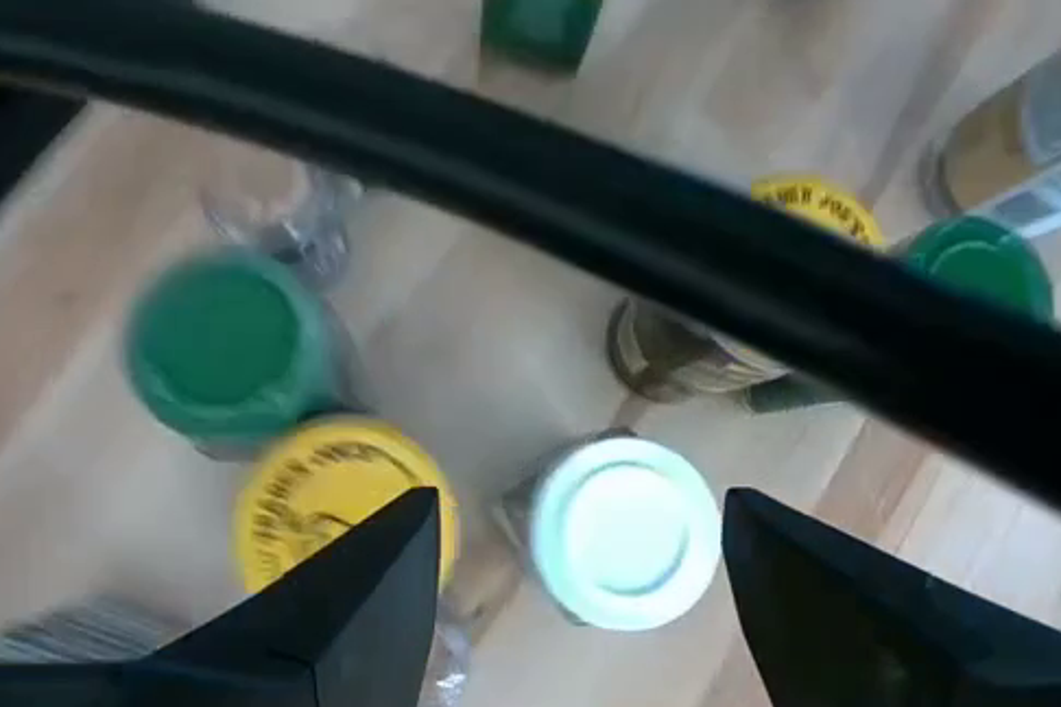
If a level laser beam moves downward across the image from its top, which of the green-lidded jar at column 232, row 352 or the white-lidded jar at column 610, row 516 does it cross first?
the green-lidded jar
Split the photo with one vertical cut so the yellow-lidded jar at column 343, row 465 and the white-lidded jar at column 610, row 516 land in different parts: is the yellow-lidded jar at column 343, row 465 in the right or left part?
left
Taking image rows numbered from the top, is the row of the yellow-lidded jar at column 343, row 465 minus the row of the green-lidded jar at column 232, row 352 negative or positive?
positive
From the camera's view, can you rule out the white-lidded jar at column 610, row 516 being to the left of the green-lidded jar at column 232, row 352?
yes
Which side edge of the image is the green-lidded jar at column 232, row 352 not close to, left or right?
right
